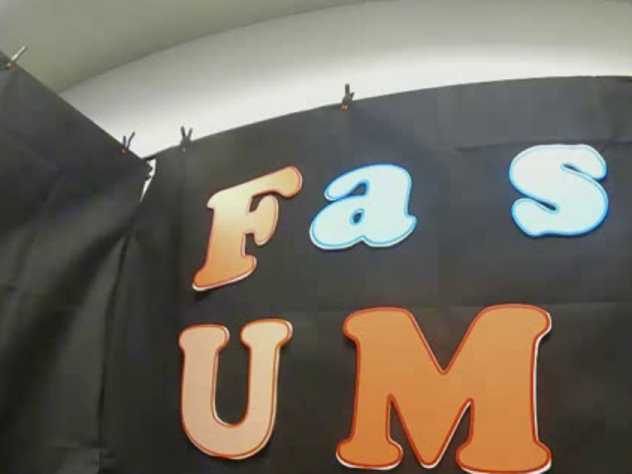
how far away is the spot at x=564, y=108 from the camera in this shot
Give it in m.
Answer:
1.08m.
Assess if the spot at x=212, y=304 is at a larger distance from the camera than the spot at x=549, y=3. (yes/no)
Answer:
No.
What's the as-the-crow-flies distance from the spot at x=90, y=169 to the spot at x=99, y=338? Give it in m.
Answer:
0.66m.
